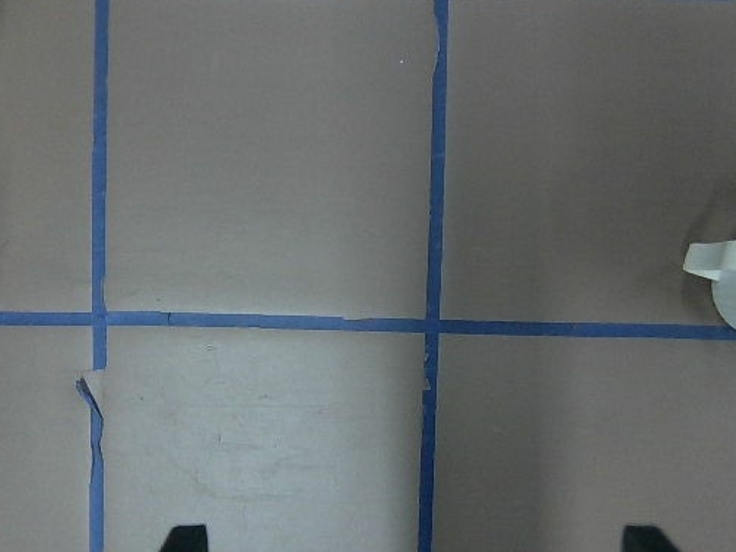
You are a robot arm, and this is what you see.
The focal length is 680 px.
How far off is point [18, 473] from whoever took this picture?
Options: 48.7 cm | 72.5 cm
Answer: 48.7 cm
how far away is point [196, 194] from the camera in this shot
Options: 10.2 cm | 22.1 cm | 48.3 cm | 105.3 cm
Answer: 48.3 cm
Checking: how far is point [303, 243] from my camera right now?
Options: 33.3 cm | 48.3 cm
Answer: 48.3 cm
